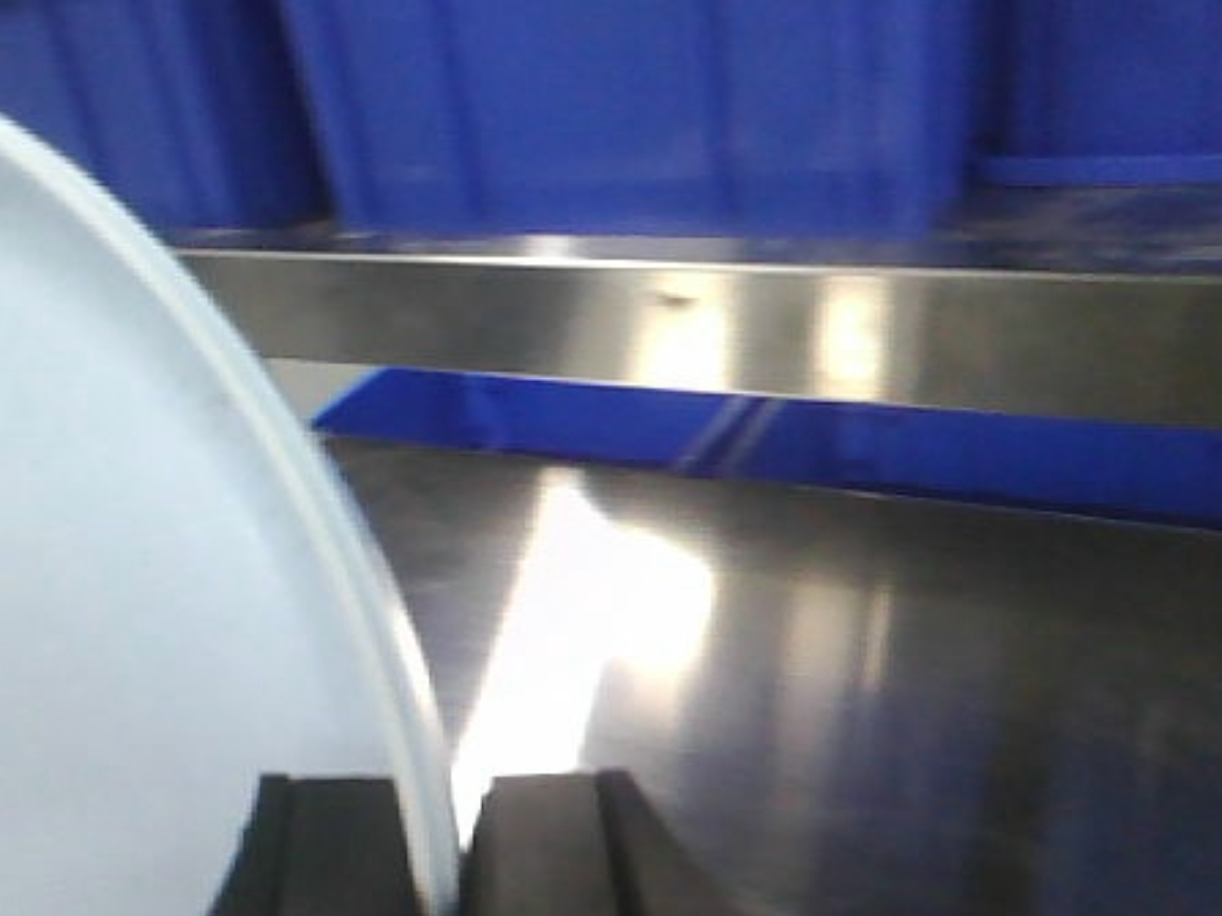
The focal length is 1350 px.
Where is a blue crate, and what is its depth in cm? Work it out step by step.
Pixel: (531, 61)
Edge pixels: (302, 64), (969, 64)
Apparent size = 969 - 302 = 667 px
Physical size ~ 32.3 cm
Distance = focal length * physical size / apparent size = 1350 * 32.3 / 667 = 65.4 cm
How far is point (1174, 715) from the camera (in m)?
0.475
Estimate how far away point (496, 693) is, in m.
0.526
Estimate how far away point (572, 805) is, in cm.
10.5
